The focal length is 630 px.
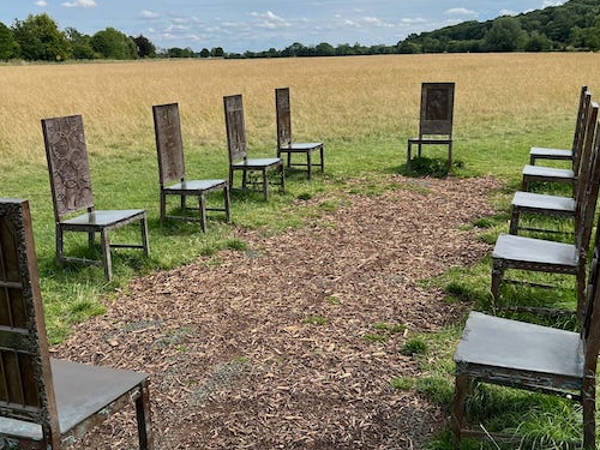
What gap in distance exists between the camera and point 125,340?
5.14 m

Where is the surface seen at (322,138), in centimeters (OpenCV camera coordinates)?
(57, -230, 1677)

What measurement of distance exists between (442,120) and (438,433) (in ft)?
30.3

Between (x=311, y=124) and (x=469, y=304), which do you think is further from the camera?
(x=311, y=124)

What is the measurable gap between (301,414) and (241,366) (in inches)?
30.9

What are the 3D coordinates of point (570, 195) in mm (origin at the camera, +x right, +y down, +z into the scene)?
(4224, -475, 10297)

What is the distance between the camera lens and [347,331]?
525 centimetres

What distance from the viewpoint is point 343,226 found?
866 cm

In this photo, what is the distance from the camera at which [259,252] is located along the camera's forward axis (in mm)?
7542

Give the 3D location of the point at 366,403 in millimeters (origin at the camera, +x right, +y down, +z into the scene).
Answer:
(422, 1152, 4117)

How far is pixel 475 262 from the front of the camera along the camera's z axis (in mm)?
7059

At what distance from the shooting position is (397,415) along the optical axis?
397cm

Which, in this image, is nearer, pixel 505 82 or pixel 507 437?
pixel 507 437

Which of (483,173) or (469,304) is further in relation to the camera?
(483,173)

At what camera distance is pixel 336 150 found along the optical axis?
50.4 ft

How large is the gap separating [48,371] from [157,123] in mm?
5708

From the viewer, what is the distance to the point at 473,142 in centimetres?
1595

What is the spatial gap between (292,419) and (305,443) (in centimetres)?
27

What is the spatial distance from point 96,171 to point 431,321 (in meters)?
8.99

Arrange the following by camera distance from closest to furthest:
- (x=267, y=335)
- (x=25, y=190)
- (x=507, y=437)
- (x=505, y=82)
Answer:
1. (x=507, y=437)
2. (x=267, y=335)
3. (x=25, y=190)
4. (x=505, y=82)

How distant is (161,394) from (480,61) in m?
50.6

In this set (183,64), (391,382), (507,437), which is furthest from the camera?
(183,64)

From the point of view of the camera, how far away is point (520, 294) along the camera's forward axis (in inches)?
232
